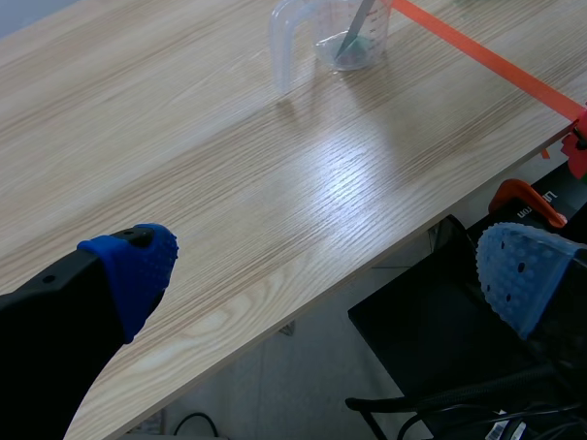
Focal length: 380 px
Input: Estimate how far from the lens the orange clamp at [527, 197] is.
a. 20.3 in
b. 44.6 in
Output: a
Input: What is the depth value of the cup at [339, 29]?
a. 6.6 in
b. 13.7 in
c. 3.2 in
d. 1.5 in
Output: b
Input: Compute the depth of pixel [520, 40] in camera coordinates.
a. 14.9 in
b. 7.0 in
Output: a
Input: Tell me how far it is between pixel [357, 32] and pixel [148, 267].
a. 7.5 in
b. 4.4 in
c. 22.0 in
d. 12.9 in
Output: d
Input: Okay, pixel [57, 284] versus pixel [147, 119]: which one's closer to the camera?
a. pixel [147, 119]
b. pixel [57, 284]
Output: b
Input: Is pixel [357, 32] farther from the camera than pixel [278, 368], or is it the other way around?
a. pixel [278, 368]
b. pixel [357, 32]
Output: a
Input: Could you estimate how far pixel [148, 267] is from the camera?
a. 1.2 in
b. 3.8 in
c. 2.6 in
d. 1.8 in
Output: b
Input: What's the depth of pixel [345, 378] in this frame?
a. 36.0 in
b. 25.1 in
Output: a
